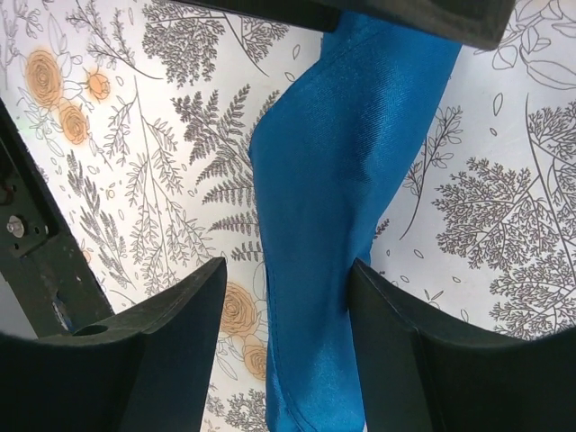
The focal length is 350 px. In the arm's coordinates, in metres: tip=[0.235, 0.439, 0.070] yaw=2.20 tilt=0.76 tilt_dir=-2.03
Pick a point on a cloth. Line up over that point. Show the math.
Cloth: pixel (335, 148)
Going straight down, the gripper lands at: (290, 261)
Offset right in the image ≈ 0.020 m
Offset up in the image ≈ 0.049 m
Image right, in the arm's axes = (cos(yaw), sin(yaw)) = (cos(2.20), sin(2.20)) = (-0.589, 0.808)
Image up, in the arm's axes = (-sin(yaw), cos(yaw)) = (-0.808, -0.589)
Move = offset right * image right + offset up * image up = 0.020 * (-0.589, 0.808) + 0.049 * (-0.808, -0.589) = (-0.051, -0.013) m
Goal = tip + move = (0.235, 0.439) + (-0.051, -0.013) = (0.184, 0.426) m
Length of the move = sqrt((-0.051)^2 + (-0.013)^2) = 0.053 m
Lined up before the move (within 0.02 m)? 0.053 >= 0.02, so no
